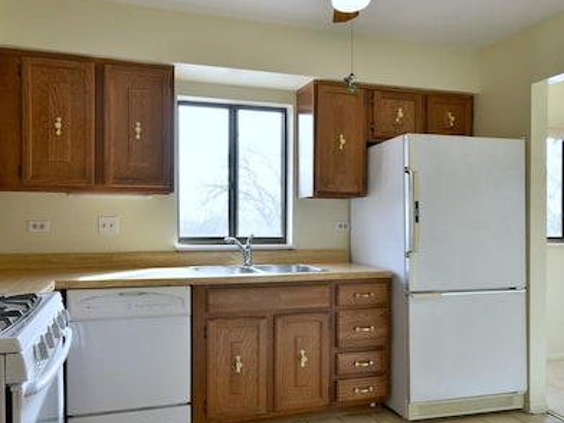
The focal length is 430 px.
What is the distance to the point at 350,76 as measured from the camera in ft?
9.30

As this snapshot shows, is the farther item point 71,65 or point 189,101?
point 189,101

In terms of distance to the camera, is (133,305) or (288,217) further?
(288,217)

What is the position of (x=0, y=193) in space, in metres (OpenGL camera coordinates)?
(-1.73, 0.11, -2.49)

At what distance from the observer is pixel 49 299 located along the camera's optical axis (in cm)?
162

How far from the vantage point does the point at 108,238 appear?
8.94ft

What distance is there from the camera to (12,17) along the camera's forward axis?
2.26 m

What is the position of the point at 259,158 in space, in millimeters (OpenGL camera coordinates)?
(-182, 394, -3277)

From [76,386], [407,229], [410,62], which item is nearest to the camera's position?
[76,386]

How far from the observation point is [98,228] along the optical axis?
2704mm

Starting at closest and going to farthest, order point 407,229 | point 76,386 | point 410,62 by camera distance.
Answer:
point 76,386
point 407,229
point 410,62

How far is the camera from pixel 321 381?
8.60 feet

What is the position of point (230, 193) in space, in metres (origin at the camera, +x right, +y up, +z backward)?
(-0.39, 0.13, -3.18)

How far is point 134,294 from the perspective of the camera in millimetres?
2231

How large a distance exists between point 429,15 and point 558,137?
207cm

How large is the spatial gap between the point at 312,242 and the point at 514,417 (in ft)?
5.57

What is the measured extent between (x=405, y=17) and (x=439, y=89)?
68 cm

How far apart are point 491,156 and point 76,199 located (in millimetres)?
2632

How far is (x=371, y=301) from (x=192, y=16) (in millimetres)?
2095

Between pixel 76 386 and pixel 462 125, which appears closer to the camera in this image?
pixel 76 386

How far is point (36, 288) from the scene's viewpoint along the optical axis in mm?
1847

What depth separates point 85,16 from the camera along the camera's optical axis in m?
2.41

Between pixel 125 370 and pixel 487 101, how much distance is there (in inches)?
120
